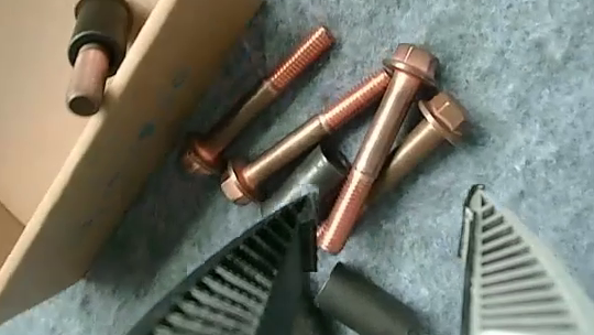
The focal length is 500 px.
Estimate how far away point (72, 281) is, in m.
0.215
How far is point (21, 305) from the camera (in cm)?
18.9
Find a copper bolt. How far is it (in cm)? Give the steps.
Pixel: (413, 64)
Edges: (338, 252), (419, 47)
Apparent size = √((419 − 338)² + (252 − 47)²) = 220 px
Actual size ≈ 7.5 cm
Distance = focal length × actual size ÷ apparent size = 500 × 7.5 ÷ 220 = 17.0 cm
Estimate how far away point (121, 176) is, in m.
0.187
